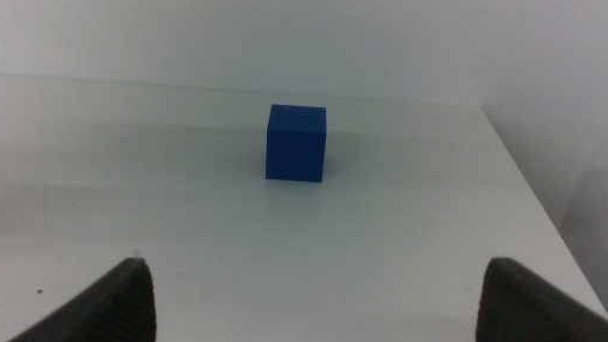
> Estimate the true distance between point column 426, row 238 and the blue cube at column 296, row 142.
13.2 centimetres
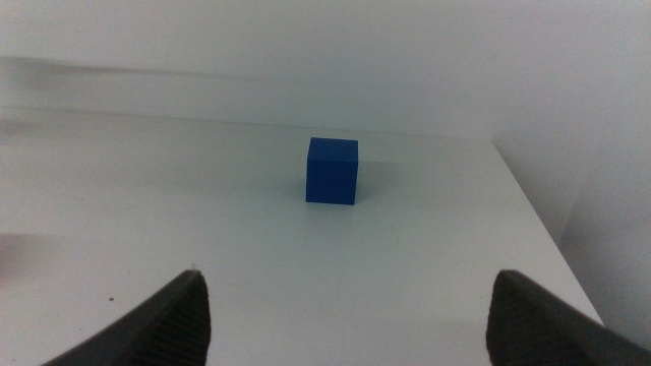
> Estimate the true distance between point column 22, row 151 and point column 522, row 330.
58.5 centimetres
